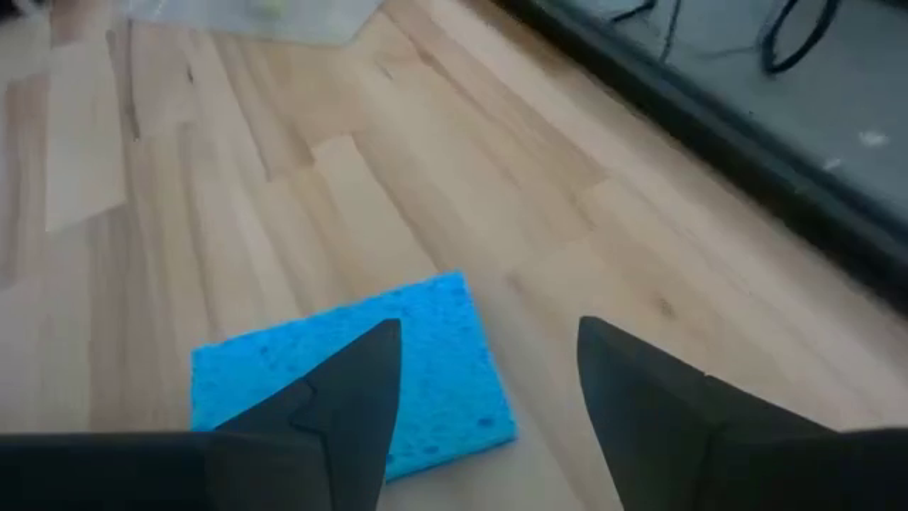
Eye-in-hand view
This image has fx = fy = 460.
Q1. Wrist camera view: which way, up or down, to aim the gripper at the blue sponge located at (456, 419)?
A1. Down.

Q2. how far left or right do the fingers have to go to be in line with the blue sponge located at (456, 419)
A2. Left by 0.9 cm.

Q3. From the camera, how far is the blue sponge located at (456, 419)?
A3. Approx. 14.4 cm.

